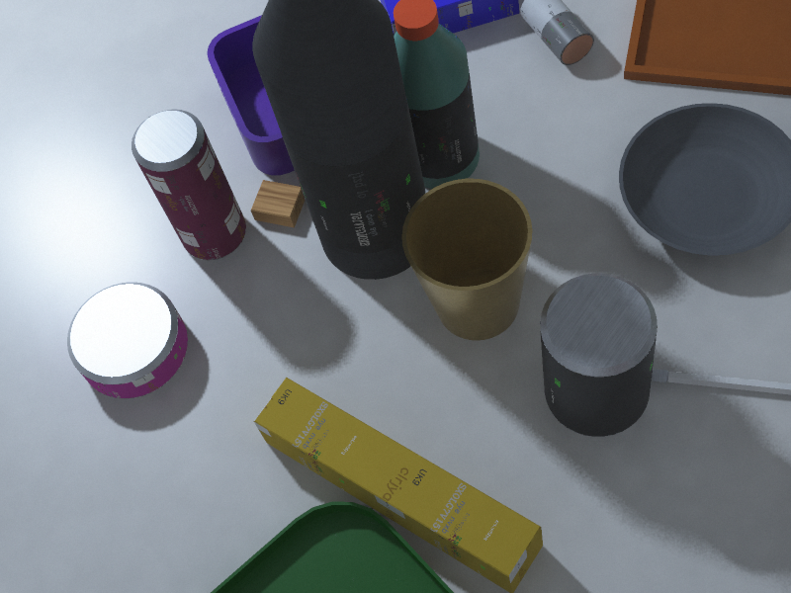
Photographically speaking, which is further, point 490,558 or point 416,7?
point 416,7

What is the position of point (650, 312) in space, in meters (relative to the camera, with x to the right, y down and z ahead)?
(0.162, 0.010, 0.791)

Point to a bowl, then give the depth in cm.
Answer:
(709, 179), 95.5 cm

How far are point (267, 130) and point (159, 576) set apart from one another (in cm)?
37.6

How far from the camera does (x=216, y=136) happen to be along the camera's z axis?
3.418 feet

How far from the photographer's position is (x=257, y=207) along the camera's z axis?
3.225 feet

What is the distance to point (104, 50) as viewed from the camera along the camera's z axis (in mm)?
1104

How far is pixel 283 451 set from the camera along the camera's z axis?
89.2 centimetres

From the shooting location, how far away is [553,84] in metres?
1.021

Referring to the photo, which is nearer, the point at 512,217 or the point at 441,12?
the point at 512,217

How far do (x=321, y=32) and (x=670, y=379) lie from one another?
0.351m

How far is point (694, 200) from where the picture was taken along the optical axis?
948mm

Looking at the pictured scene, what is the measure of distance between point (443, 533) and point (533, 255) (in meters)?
0.242

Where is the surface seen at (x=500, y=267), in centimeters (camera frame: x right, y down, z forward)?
(7.9, -2.2, 93.2)

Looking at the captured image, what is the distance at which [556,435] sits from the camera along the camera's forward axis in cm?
87.7

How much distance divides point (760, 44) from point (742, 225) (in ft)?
0.569

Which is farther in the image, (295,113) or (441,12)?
(441,12)

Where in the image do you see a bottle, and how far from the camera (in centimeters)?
[436,93], 88.2 centimeters

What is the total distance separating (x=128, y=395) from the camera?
92.7cm
